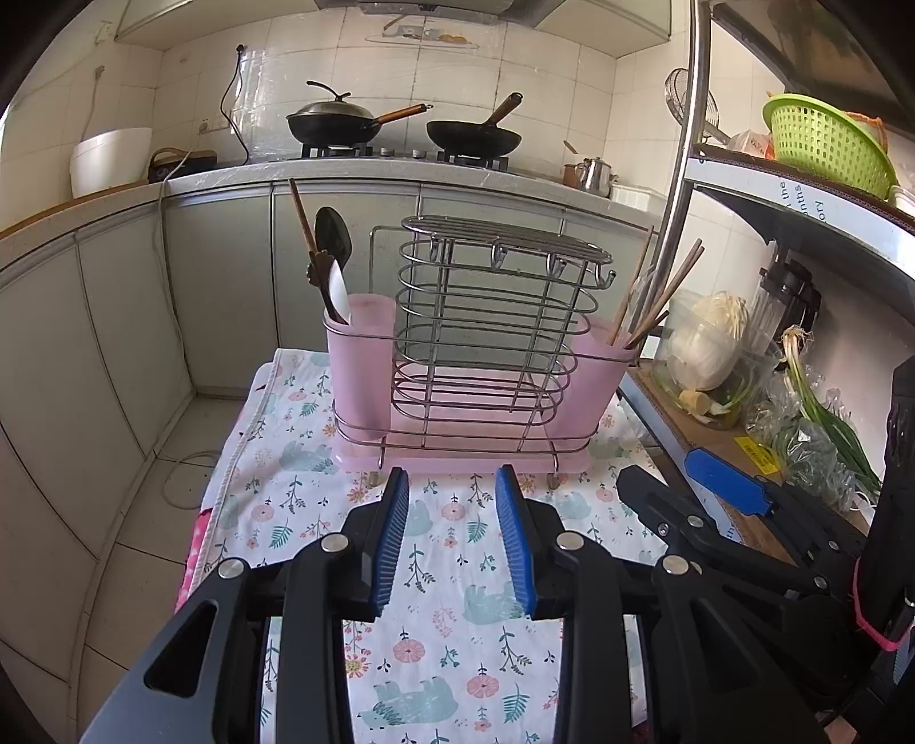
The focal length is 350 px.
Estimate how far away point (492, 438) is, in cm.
32.5
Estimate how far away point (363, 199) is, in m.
0.776
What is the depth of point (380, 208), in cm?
79.5
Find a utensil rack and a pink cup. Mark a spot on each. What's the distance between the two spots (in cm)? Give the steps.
Utensil rack: pixel (458, 380), depth ≈ 43.2 cm
Pink cup: pixel (360, 363), depth ≈ 26.7 cm
Gap across the image ≈ 7.9 cm
Depth gap = 43.2 − 26.7 = 16.5 cm
Distance = √(gap across the image² + depth gap²) = √(7.9² + 16.5²) = 18.3 cm
